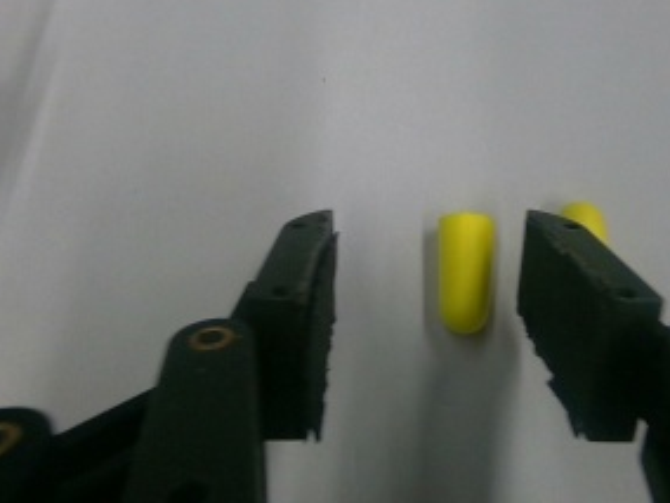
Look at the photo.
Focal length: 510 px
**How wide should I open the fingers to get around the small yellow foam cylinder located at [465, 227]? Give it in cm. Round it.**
1

